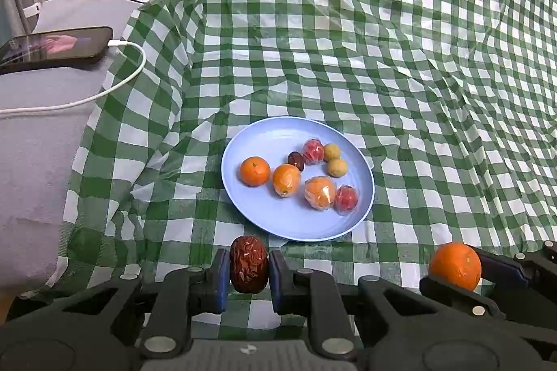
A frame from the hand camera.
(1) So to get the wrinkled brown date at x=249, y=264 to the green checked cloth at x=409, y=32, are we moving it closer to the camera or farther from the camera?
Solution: farther
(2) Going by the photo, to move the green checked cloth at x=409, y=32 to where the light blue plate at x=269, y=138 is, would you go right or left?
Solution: left
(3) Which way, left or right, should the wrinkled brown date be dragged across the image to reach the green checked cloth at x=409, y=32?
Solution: right
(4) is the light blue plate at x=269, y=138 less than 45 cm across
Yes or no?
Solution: yes
